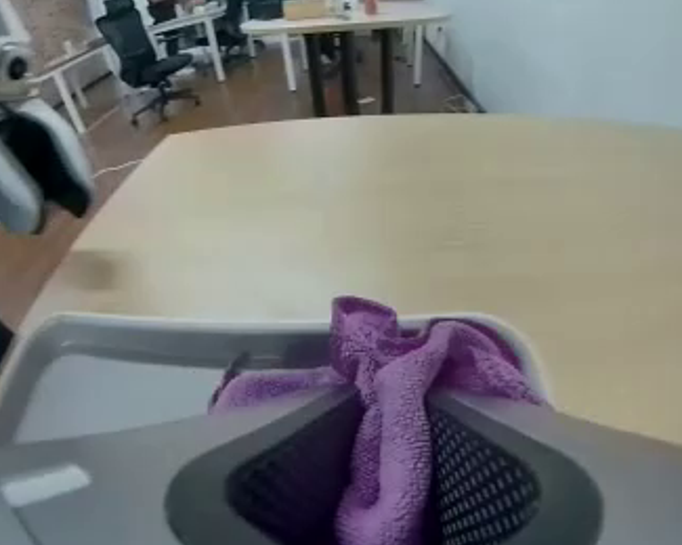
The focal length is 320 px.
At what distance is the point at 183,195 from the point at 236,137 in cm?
10.8

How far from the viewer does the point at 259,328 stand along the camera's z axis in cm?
14.4

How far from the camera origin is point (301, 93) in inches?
99.18

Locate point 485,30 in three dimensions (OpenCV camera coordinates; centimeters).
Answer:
(87.4, -152.8, 149.9)

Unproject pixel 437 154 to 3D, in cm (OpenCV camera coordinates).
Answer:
(8.7, -10.8, 26.4)

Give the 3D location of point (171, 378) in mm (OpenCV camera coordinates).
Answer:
(-82, 51, 145)

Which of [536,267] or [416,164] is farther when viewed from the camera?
[416,164]

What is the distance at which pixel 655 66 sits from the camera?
45.3 centimetres

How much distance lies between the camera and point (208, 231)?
229mm

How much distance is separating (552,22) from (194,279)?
1.507m

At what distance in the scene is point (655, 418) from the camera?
4.08 inches

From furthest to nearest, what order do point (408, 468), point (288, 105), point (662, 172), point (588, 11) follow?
point (288, 105)
point (588, 11)
point (662, 172)
point (408, 468)

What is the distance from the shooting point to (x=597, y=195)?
205mm

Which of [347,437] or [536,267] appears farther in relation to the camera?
[536,267]

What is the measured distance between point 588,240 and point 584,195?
5.7 cm

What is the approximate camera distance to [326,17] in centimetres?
107.5

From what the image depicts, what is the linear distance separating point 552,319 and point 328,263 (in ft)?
0.444

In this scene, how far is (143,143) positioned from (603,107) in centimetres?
293.8

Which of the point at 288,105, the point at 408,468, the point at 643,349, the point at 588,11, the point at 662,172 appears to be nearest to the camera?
the point at 408,468

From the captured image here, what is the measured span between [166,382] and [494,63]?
6.949 ft

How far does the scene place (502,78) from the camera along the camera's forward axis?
4.700 ft

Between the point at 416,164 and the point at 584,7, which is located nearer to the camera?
the point at 416,164

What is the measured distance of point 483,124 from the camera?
0.298 m
